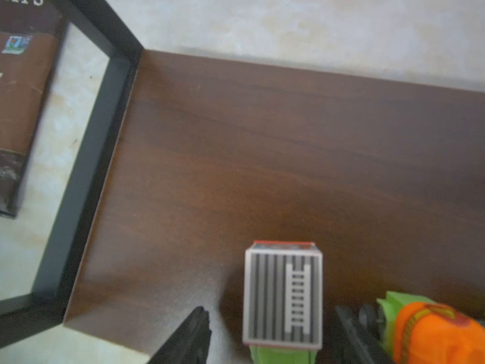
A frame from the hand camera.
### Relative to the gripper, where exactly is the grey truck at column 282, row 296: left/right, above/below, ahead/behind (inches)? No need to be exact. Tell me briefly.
Move 0 inches left, 1 inch up and 1 inch back.

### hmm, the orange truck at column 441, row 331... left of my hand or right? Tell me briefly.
Right.

